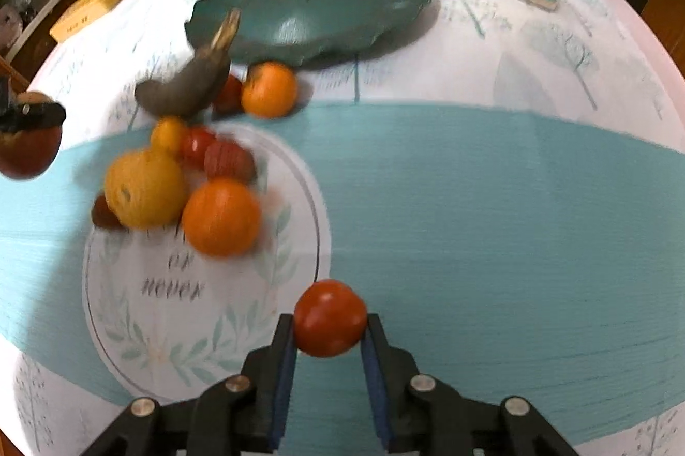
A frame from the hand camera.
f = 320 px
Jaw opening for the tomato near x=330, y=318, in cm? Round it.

3 cm

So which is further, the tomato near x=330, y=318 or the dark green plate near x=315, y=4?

the dark green plate

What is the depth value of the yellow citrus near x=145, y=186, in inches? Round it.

6 in

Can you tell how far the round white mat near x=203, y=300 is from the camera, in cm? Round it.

18 cm

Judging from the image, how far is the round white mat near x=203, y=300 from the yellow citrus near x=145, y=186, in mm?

79 mm

